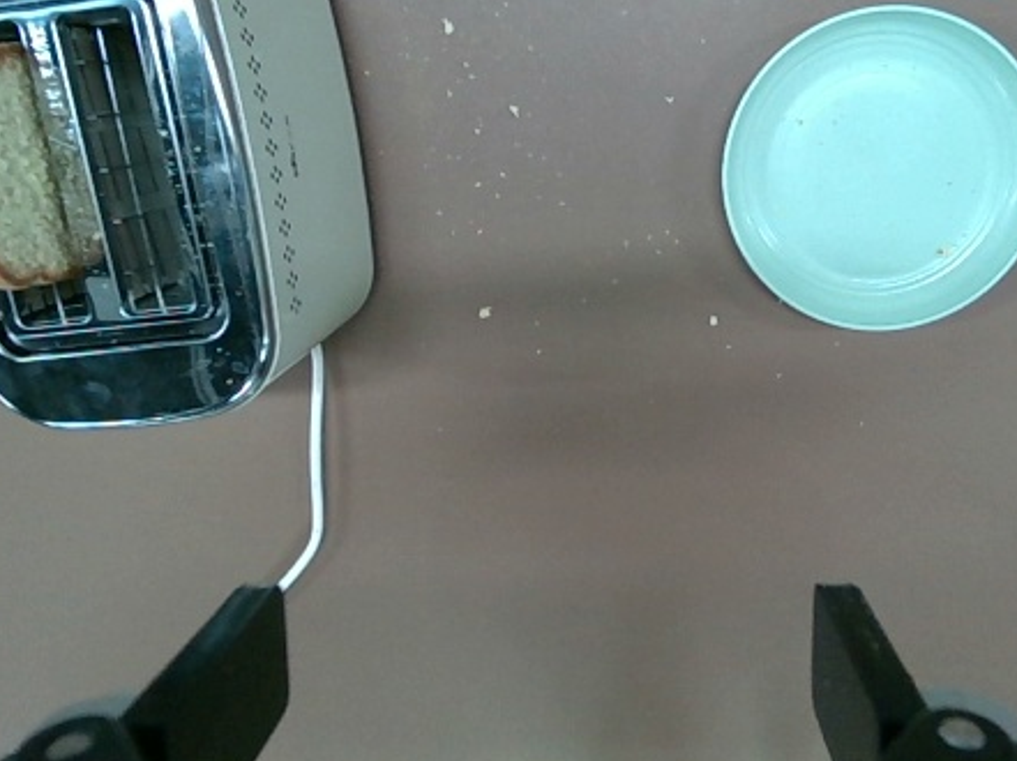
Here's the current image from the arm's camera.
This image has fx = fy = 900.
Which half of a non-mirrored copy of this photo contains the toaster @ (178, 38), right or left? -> left
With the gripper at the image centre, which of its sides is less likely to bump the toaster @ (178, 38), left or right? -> right
